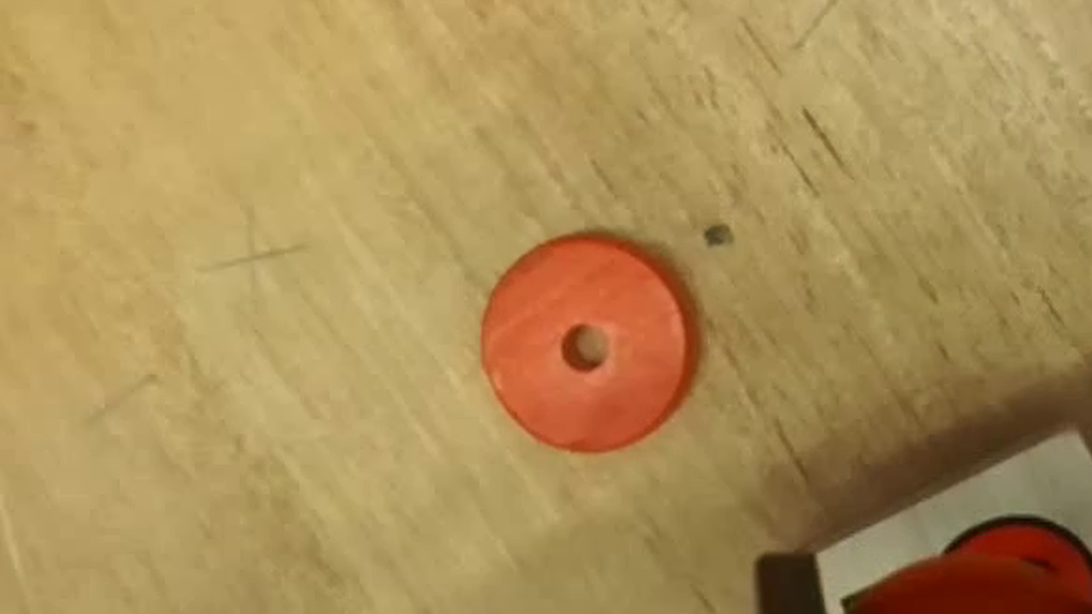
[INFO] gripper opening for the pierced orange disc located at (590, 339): 4cm
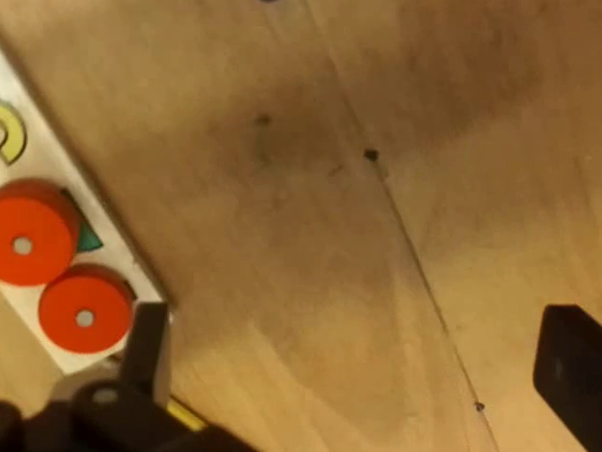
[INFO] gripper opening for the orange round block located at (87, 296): 4cm
